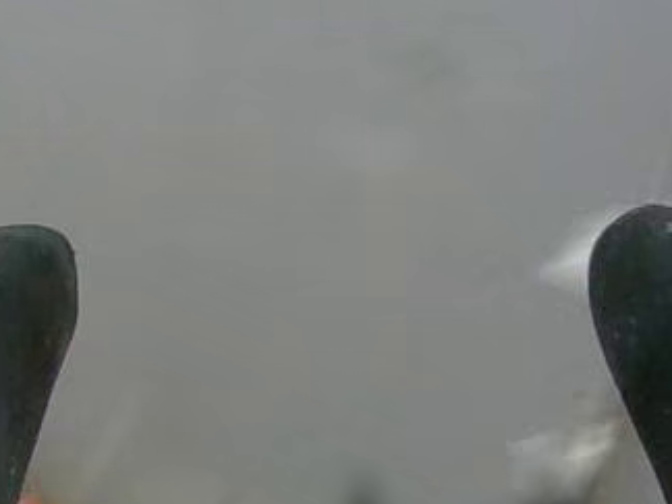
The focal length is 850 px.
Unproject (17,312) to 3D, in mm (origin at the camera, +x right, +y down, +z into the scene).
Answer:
(-31, 6, 80)

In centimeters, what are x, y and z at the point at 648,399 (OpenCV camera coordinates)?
(3.3, 1.6, 9.2)

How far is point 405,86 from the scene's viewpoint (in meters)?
0.318

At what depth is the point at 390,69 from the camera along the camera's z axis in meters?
0.317

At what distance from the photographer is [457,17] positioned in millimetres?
293

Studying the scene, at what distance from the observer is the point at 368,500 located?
1.626 ft

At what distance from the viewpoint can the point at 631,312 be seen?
0.096m

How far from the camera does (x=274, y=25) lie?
0.326 meters

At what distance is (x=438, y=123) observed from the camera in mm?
322

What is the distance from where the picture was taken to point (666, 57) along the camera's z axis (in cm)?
27.5

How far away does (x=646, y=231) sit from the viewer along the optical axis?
9.7 cm
